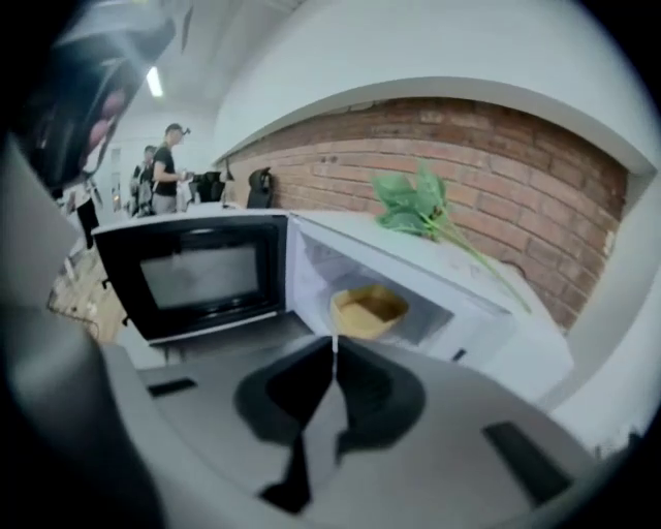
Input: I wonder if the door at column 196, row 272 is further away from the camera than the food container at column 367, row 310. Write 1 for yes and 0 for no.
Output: 0
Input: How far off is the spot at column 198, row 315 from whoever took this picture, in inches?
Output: 10.0
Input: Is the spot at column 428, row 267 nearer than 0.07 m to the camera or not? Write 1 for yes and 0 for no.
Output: 0
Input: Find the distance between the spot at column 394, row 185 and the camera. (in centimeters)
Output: 24.2
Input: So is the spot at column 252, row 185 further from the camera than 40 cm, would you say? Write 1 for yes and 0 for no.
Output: 1
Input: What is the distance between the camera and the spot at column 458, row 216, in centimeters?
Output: 36.6
